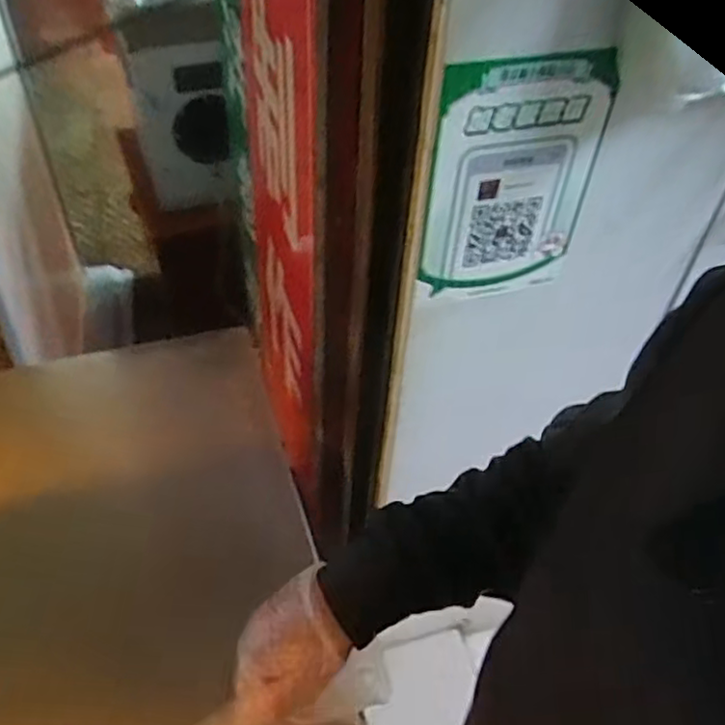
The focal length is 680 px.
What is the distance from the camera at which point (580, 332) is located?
740mm

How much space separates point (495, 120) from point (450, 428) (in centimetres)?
34.9

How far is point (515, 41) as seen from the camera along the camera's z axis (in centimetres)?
54.2

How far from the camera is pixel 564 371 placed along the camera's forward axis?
762 millimetres

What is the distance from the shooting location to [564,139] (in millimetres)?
584

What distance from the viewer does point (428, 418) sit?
75.8 cm

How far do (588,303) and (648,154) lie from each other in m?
0.16

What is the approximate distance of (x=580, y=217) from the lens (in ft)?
2.14

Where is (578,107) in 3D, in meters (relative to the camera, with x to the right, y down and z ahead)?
(0.181, -0.213, 0.564)

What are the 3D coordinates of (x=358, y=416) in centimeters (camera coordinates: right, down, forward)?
(-0.6, 6.9, 86.2)

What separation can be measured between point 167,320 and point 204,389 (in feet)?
4.66

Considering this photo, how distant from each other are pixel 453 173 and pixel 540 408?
1.053 feet

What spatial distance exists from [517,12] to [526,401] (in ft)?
1.34

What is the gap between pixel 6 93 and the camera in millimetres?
1279

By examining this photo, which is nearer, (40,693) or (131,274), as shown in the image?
(40,693)

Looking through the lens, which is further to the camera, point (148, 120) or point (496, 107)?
point (148, 120)

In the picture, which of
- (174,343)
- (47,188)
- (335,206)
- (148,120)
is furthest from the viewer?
(47,188)

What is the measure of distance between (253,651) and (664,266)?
555 millimetres

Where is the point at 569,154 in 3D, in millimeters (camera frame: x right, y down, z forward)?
(182, -183, 597)

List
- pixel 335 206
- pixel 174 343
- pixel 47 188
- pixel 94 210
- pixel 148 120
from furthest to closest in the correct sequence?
pixel 94 210
pixel 47 188
pixel 148 120
pixel 174 343
pixel 335 206

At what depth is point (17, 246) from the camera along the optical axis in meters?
1.18

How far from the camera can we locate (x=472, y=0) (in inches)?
19.00

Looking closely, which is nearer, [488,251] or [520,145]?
[520,145]
